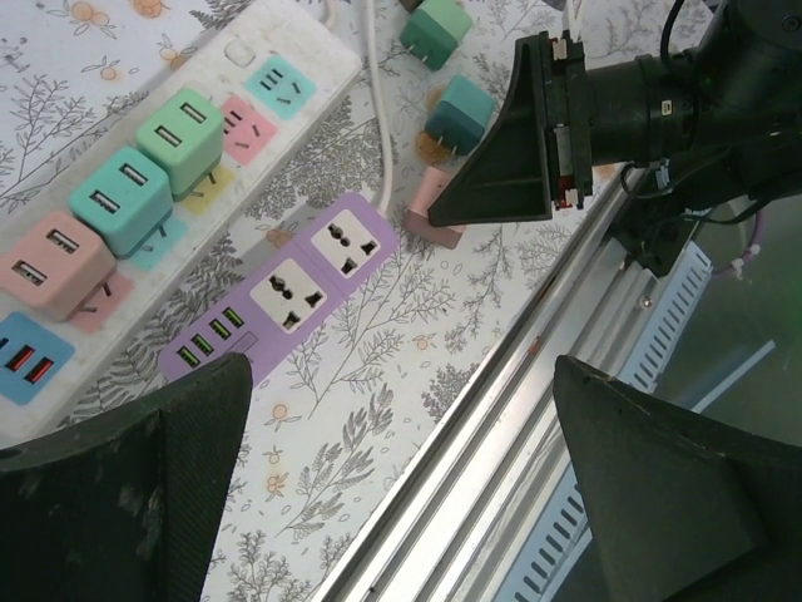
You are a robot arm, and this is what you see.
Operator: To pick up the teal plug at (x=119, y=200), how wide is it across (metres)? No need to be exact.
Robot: 0.04 m
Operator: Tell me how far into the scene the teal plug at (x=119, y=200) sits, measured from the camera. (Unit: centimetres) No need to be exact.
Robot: 22 cm
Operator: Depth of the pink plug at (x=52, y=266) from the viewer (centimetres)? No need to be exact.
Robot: 20 cm
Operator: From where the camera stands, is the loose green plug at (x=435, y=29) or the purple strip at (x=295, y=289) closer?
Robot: the purple strip
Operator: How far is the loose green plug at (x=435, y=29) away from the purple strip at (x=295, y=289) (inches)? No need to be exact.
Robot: 9 in
